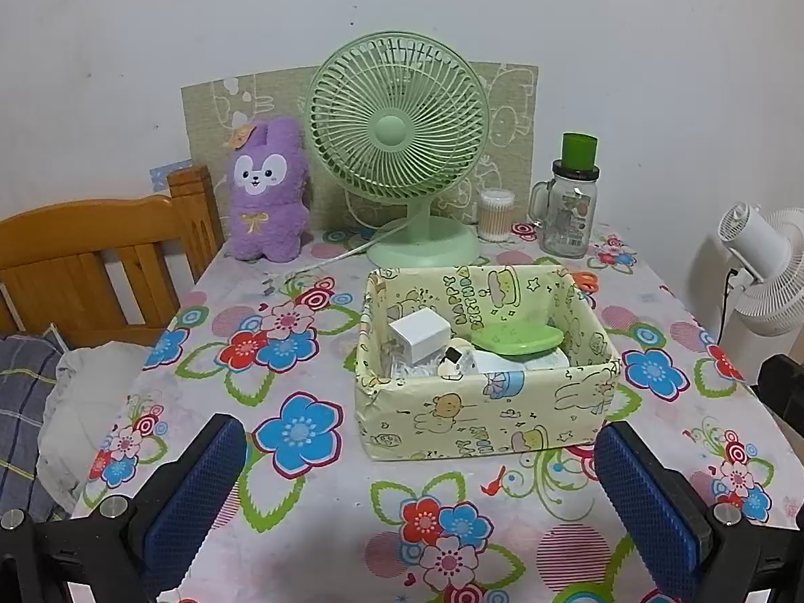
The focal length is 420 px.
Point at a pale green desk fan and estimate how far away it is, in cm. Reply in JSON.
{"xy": [395, 105], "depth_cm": 42.3}
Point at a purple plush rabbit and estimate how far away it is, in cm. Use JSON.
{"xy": [266, 173], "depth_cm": 58.6}
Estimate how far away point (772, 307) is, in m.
0.602
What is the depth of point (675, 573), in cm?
6.1
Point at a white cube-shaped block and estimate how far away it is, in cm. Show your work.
Pixel: (421, 333)
Edges: (397, 345), (448, 322)
Span in pixels = √((448 - 397)² + (345 - 322)²) = 56 px
Physical span ≈ 5.1 cm
Depth = focal length · physical span / span in pixels = 420 · 5.1 / 56 = 38.2 cm
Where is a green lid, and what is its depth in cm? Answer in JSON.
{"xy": [577, 148], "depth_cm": 54.1}
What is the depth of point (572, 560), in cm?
24.8
